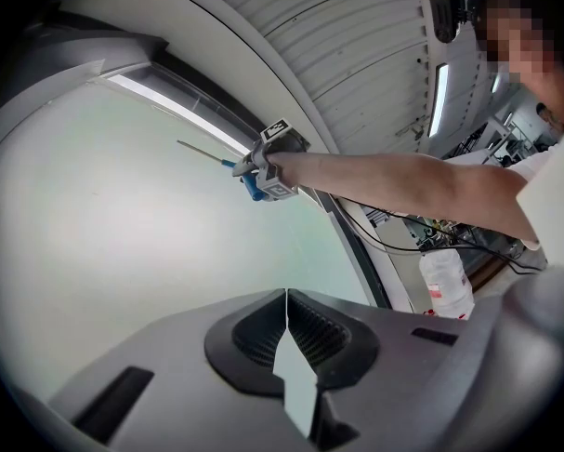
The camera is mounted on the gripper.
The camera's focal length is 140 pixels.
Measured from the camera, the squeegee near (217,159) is 368mm away.
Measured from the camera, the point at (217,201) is 299mm away.
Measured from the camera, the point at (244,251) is 290mm away.
